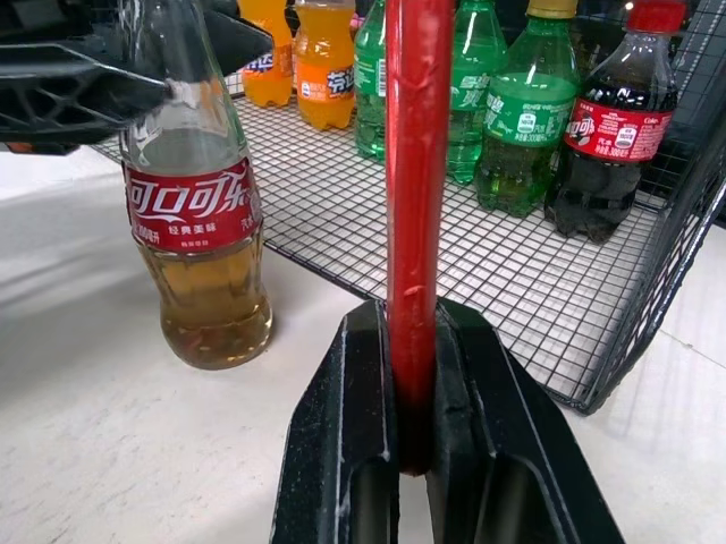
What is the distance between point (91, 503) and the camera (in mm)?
177

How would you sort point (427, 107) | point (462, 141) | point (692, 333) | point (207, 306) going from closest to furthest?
point (427, 107) → point (207, 306) → point (692, 333) → point (462, 141)

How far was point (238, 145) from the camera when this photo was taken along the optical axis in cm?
18.5

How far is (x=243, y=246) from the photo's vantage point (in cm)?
20.3

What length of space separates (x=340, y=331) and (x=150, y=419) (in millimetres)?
170

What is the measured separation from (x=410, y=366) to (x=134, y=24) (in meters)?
0.14

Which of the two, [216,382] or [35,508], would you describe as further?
[216,382]

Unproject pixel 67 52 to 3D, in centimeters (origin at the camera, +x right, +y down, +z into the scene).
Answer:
(-7.9, -6.0, 12.0)

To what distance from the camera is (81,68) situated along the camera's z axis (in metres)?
0.12

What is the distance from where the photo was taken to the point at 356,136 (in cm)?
43.0

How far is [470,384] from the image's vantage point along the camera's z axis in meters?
0.07

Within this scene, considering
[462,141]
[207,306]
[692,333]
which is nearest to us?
[207,306]

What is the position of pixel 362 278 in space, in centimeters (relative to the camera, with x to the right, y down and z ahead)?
(0.4, 0.4, 29.1)

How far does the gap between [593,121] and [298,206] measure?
219 mm

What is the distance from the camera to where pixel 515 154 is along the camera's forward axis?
0.33 m

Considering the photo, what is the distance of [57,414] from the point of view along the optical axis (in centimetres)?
20.8

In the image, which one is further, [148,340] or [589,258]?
[589,258]

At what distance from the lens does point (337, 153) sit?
1.451ft

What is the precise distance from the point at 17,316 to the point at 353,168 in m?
0.28

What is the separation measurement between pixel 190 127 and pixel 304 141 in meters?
0.31

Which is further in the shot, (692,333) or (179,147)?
(692,333)

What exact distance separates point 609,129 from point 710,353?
0.497 ft

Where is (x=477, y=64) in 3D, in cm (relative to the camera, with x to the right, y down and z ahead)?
(9.3, -16.0, 34.2)
